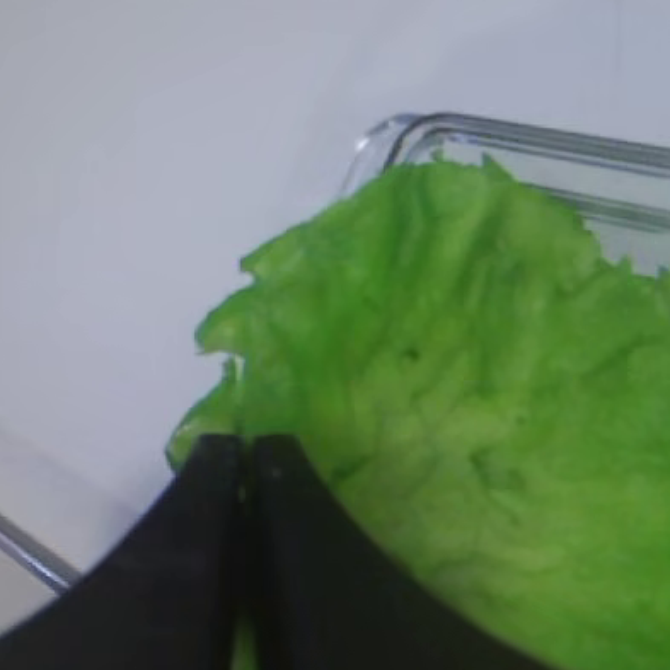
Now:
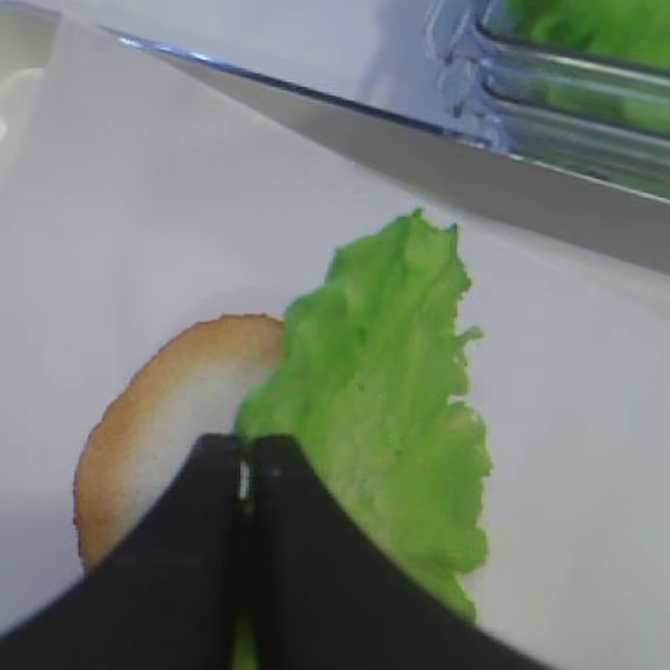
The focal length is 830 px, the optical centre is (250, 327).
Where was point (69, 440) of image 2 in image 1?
out of view
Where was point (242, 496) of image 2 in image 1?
on the gripper
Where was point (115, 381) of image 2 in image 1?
out of view
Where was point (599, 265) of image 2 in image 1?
out of view
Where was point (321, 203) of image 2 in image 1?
out of view
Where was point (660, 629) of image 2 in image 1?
out of view
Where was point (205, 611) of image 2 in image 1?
on the gripper
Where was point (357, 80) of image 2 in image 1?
hidden
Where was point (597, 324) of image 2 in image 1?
out of view
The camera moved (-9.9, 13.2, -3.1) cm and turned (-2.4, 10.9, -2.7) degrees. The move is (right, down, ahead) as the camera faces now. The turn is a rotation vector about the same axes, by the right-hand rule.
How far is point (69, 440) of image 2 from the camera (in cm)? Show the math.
Match in image 1: out of view, so can't triangulate
Depth by eye ≈ 25.9 cm
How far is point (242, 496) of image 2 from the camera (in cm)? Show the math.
Match in image 1: it moves with the camera, so can't triangulate
Depth by eye ≈ 10.7 cm
